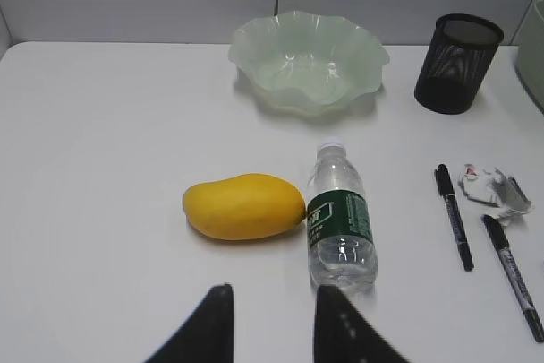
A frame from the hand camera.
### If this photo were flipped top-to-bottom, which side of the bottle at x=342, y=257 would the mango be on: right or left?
left

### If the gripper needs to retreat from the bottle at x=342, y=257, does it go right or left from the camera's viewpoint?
left

